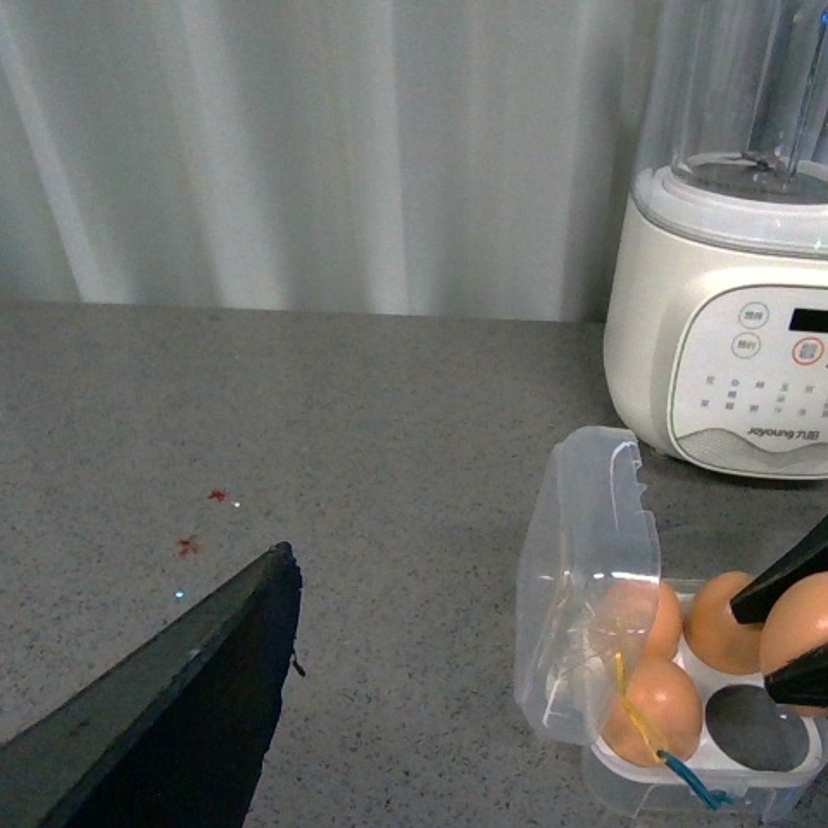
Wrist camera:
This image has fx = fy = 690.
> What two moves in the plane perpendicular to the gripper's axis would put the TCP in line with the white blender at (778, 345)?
5.8 in to the right and 3.8 in down.
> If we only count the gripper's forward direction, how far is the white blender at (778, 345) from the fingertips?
About 12.0 in.
